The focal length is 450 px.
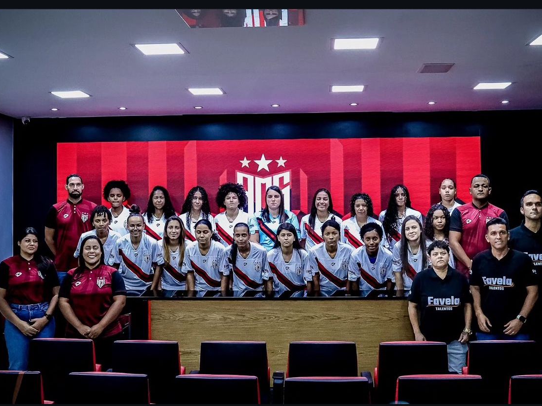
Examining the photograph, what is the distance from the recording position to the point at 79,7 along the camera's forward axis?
3.14 meters

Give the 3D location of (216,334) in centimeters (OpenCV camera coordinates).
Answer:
(-48, 116, 396)

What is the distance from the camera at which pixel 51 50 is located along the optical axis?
162 inches

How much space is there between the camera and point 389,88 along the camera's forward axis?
18.7 ft

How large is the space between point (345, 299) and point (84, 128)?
5598 millimetres

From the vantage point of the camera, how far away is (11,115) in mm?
7141

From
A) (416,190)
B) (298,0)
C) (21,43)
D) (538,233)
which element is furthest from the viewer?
(416,190)

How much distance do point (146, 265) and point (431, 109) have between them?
4.84m

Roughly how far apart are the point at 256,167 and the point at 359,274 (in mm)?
2757

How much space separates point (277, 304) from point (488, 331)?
5.88 feet

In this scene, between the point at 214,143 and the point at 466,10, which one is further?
the point at 214,143

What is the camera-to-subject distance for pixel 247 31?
3.70 m

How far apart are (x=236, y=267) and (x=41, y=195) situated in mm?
3978

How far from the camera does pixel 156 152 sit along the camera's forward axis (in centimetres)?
735

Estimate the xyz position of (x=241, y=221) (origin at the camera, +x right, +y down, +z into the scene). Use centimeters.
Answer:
(-45, 28, 690)

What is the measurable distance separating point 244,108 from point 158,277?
2823 millimetres

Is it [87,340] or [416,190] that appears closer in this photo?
[87,340]

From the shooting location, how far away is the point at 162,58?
439 cm

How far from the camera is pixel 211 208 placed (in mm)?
7271

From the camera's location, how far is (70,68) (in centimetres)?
468

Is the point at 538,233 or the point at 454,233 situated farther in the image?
the point at 454,233

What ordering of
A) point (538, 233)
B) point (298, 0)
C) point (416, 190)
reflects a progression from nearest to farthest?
point (298, 0)
point (538, 233)
point (416, 190)

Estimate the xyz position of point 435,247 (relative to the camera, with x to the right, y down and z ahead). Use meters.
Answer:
(1.34, 0.36, 3.66)
